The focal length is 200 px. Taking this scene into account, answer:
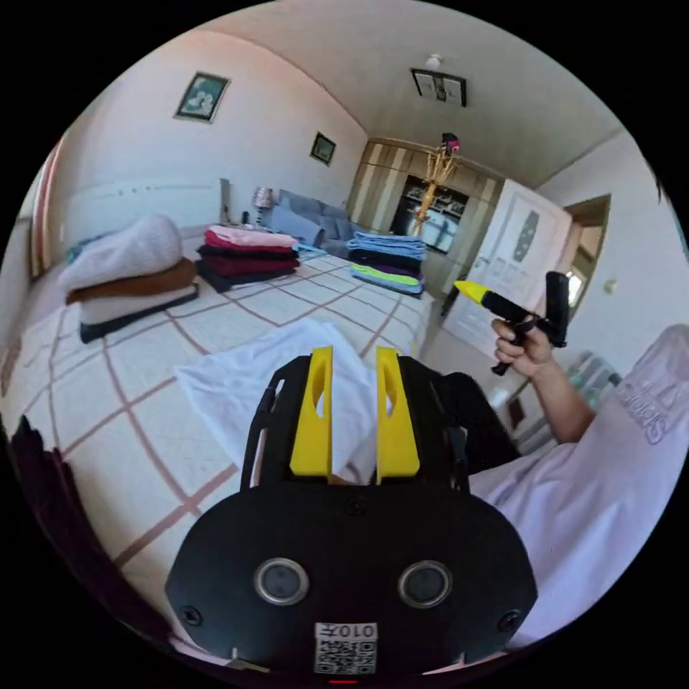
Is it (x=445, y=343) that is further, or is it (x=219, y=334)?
(x=445, y=343)

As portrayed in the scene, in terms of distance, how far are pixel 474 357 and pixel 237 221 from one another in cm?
352.8

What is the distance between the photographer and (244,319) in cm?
48.6

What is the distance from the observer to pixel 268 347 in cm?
41.2

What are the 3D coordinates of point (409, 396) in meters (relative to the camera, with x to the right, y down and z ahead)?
(0.029, 0.020, 0.087)

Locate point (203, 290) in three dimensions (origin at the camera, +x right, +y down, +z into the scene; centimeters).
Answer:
(-47.6, -20.3, 55.3)

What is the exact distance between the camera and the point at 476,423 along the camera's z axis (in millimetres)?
448

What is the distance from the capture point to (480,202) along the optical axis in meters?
2.780

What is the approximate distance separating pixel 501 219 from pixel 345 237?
2.661 meters

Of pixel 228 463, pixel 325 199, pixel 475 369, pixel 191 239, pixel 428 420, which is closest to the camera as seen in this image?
pixel 428 420

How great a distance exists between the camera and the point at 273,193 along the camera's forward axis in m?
2.221

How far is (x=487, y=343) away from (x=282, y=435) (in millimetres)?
2999

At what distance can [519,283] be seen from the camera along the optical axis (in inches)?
72.29

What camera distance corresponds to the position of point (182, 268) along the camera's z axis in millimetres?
416

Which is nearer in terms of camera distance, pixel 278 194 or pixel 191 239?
pixel 191 239

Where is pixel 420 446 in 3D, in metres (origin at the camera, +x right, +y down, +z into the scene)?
(0.027, 0.035, 0.067)

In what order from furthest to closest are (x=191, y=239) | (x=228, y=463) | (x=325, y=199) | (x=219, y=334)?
1. (x=325, y=199)
2. (x=191, y=239)
3. (x=219, y=334)
4. (x=228, y=463)

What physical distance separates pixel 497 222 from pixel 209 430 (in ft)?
9.881

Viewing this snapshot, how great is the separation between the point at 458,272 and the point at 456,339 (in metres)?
1.974

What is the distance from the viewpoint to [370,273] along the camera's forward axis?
1.065m

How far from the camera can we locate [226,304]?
1.713 feet

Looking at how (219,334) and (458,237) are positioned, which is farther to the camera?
(458,237)

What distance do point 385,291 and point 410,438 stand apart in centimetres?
103.3
